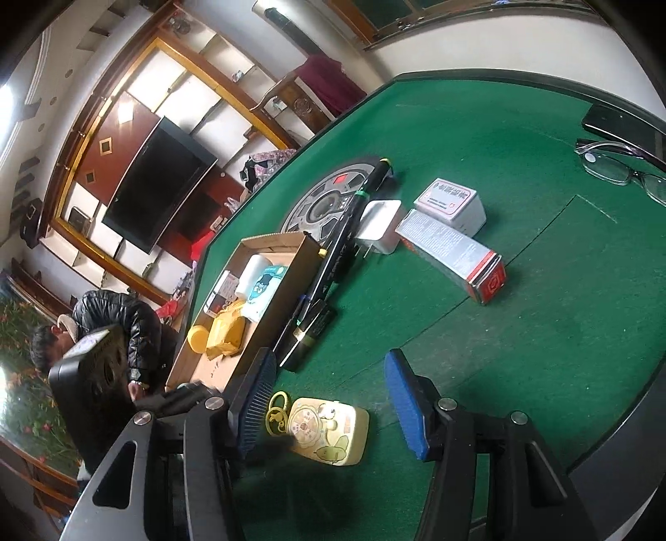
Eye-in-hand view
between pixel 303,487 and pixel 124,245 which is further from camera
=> pixel 124,245
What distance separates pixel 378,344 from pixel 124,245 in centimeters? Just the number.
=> 294.4
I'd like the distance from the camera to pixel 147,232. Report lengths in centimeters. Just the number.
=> 201.1
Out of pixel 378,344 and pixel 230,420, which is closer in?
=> pixel 230,420
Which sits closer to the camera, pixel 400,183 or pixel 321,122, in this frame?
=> pixel 400,183
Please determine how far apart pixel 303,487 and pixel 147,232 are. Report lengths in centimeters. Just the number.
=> 265.0
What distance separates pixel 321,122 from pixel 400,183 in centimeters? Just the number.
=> 114.9
